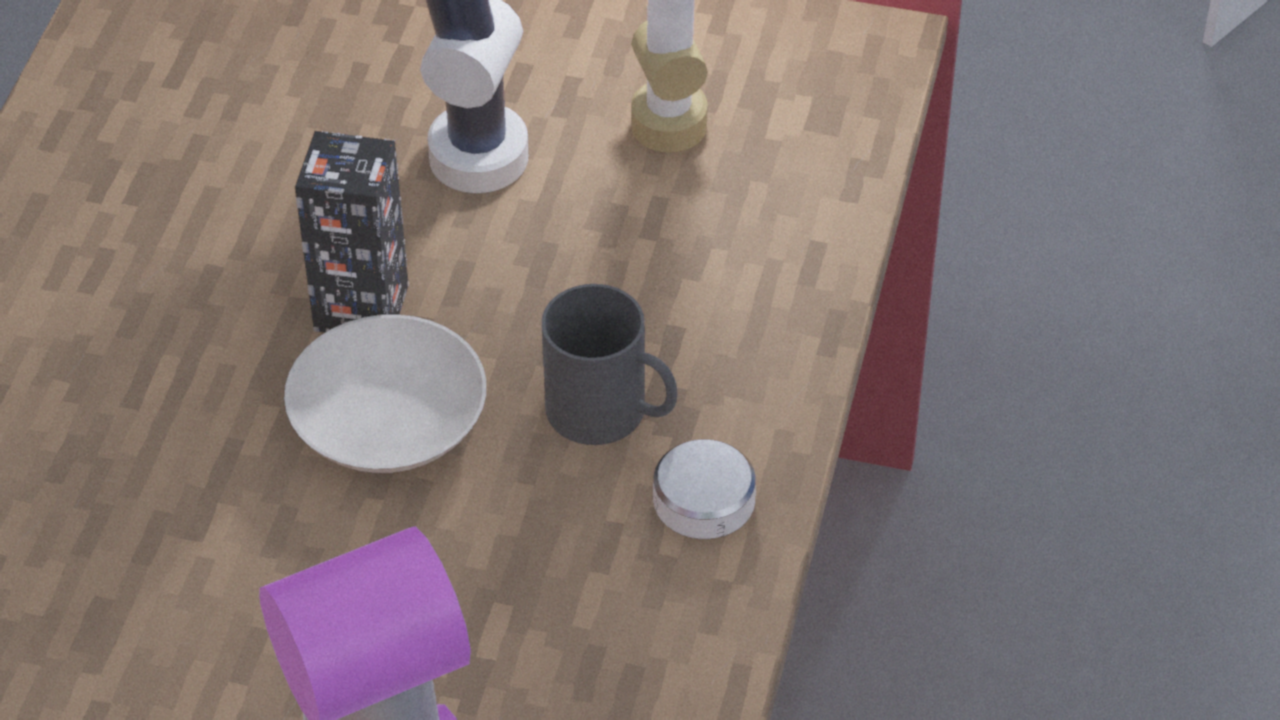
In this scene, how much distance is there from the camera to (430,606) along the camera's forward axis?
66.83 inches

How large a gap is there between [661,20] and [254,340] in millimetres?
460

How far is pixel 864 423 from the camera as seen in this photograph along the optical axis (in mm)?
3326

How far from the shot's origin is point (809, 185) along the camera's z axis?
8.830 feet

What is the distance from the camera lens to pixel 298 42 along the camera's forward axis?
2821mm

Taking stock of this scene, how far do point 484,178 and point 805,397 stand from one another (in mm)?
375

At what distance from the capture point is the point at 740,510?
7.901ft

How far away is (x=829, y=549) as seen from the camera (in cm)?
329.6

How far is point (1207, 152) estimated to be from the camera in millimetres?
3706

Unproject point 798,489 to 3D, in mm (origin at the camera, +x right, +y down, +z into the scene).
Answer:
(133, 109, 2458)

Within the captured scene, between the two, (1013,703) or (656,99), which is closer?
(656,99)

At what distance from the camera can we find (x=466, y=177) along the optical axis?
2668 mm

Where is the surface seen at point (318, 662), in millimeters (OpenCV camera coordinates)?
(-184, 173, 1677)

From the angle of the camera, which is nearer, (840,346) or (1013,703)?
(840,346)

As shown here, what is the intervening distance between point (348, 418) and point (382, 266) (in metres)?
0.134

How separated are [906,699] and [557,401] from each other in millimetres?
849

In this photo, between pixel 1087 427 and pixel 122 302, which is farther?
pixel 1087 427

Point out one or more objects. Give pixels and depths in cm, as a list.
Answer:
- bowl (385, 393): 252.4 cm
- box (351, 229): 246.6 cm
